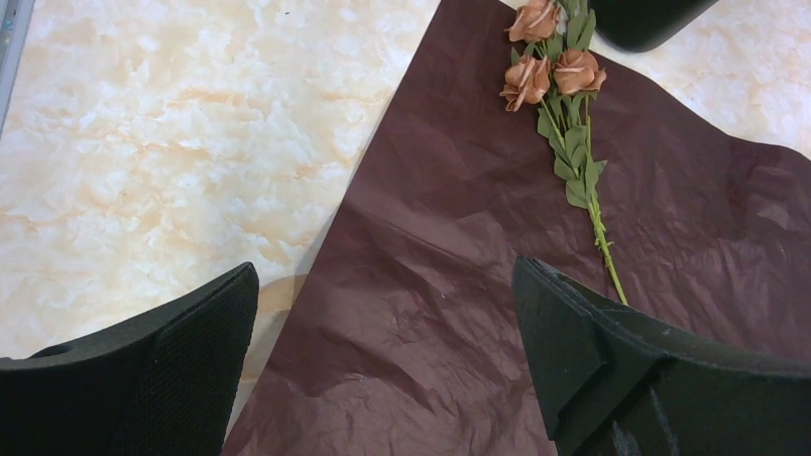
Query: I need to center on the black vase at x=646, y=2. Shift left or right? Tell me briefly.
Result: The black vase at x=646, y=2? right.
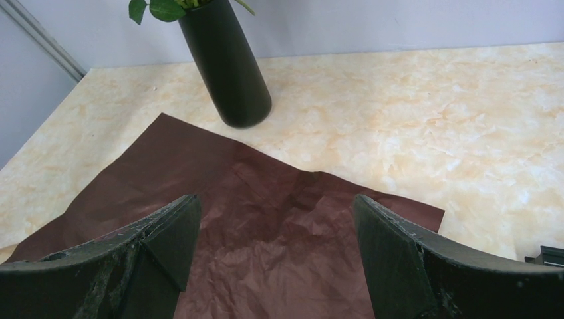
Query: I need to center on the black vase at x=214, y=36. Shift left or right? Tell me briefly.
Result: The black vase at x=214, y=36? left.
